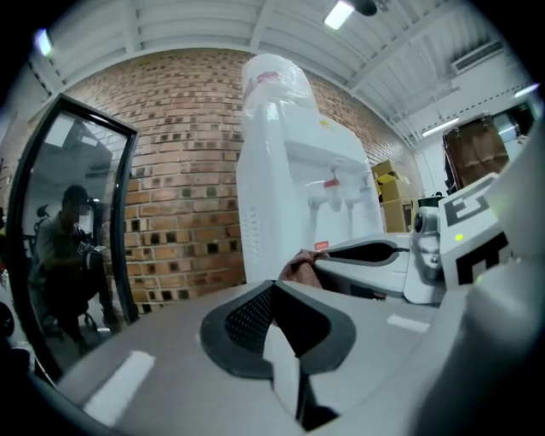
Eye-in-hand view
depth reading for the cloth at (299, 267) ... 13.5 centimeters.
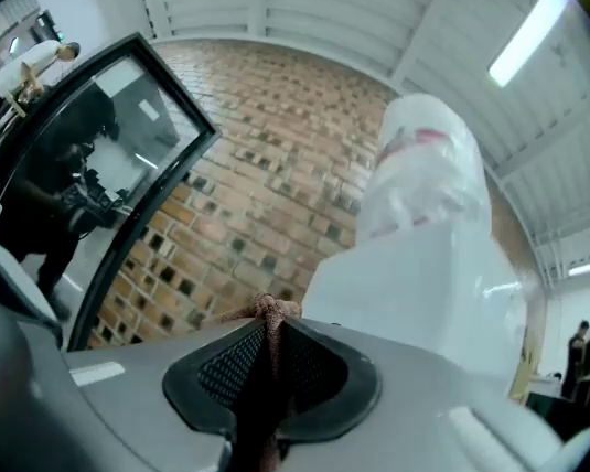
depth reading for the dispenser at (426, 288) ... 9.8 centimeters.
